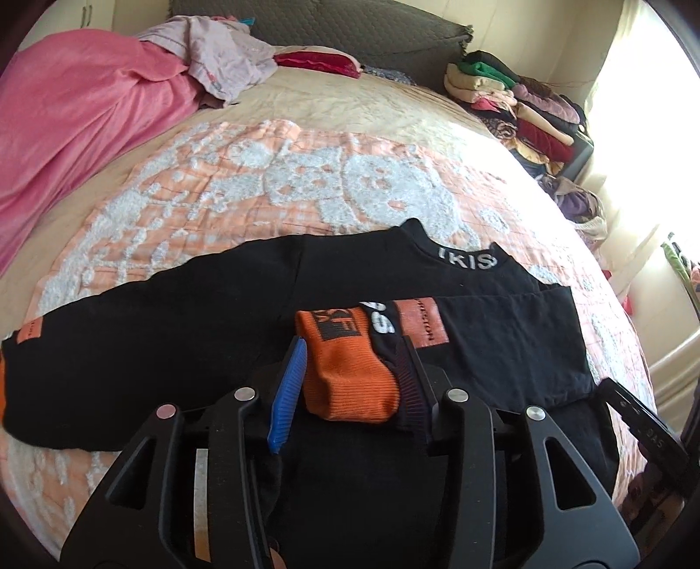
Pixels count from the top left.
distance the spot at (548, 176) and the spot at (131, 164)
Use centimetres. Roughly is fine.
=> about 192 cm
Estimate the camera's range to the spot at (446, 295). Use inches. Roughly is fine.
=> about 10 in
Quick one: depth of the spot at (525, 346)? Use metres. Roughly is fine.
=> about 0.23 m
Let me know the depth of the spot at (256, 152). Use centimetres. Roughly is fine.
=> about 35 cm
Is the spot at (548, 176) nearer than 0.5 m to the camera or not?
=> nope
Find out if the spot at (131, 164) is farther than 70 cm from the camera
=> nope
